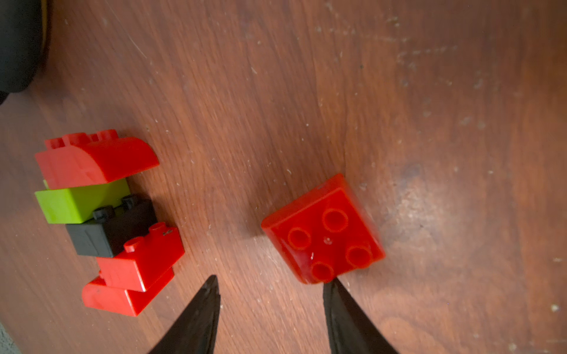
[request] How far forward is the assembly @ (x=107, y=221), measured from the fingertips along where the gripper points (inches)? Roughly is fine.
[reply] 1 inch
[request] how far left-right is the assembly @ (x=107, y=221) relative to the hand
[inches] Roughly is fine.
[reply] left: 4 inches
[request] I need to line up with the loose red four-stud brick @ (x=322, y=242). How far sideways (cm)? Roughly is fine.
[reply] right: 2 centimeters
